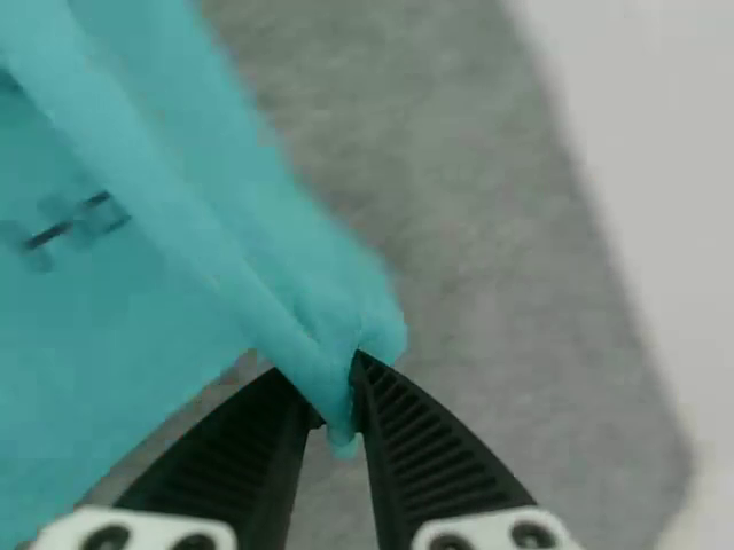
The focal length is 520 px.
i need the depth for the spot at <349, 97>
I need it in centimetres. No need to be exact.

22 centimetres.

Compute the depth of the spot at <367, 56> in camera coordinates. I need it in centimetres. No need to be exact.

23 centimetres.

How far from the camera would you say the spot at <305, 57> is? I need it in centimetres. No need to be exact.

21 centimetres.

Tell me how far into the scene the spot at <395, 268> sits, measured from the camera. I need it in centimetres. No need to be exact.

25 centimetres.

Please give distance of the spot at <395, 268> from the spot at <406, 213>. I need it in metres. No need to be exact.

0.03 metres.

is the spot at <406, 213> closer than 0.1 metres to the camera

No.

